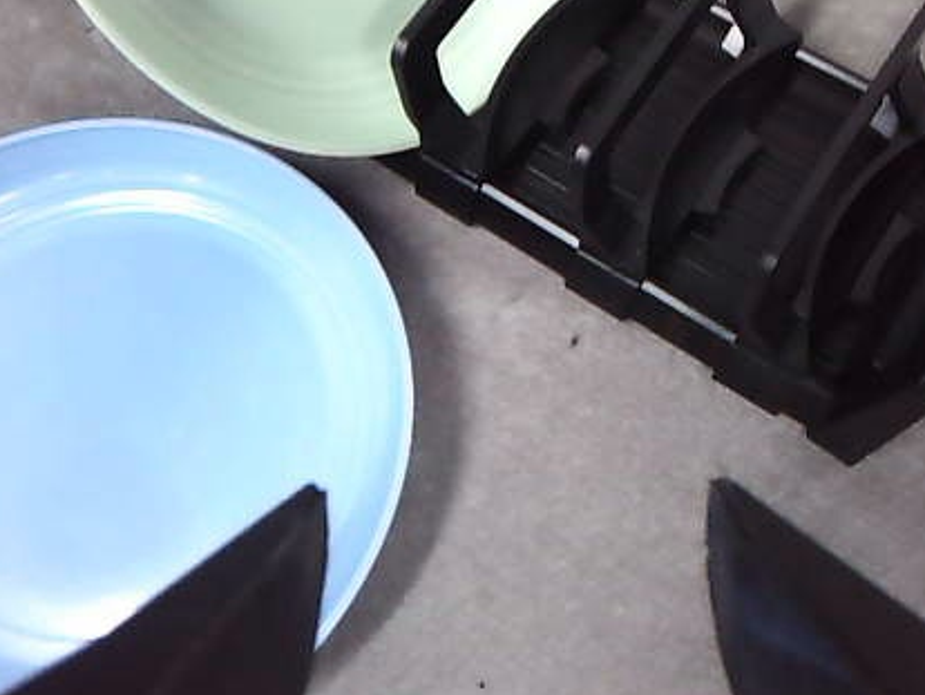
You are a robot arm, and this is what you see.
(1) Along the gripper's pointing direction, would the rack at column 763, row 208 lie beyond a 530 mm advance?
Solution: No.
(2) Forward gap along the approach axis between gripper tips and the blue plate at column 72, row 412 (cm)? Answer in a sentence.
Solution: Counting only the direction the gripper points, the blue plate at column 72, row 412 is ahead of the jaw tips by 17.6 cm.
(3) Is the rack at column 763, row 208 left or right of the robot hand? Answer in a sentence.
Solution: Relative to my fingers, the rack at column 763, row 208 is on my right.
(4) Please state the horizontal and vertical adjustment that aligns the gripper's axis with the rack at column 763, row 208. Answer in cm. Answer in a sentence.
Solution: To center the rack at column 763, row 208 on the tool axis, the gripper moves 8.4 cm to the right and 3.0 cm down.
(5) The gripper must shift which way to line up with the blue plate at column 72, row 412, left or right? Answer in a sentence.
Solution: To center on the blue plate at column 72, row 412, the arm must translate left.
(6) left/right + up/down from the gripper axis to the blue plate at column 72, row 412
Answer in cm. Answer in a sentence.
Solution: In the gripper's own frame, pointing the fingers straight at the blue plate at column 72, row 412 calls for a shift of 13.8 cm to the left and 8.3 cm down.
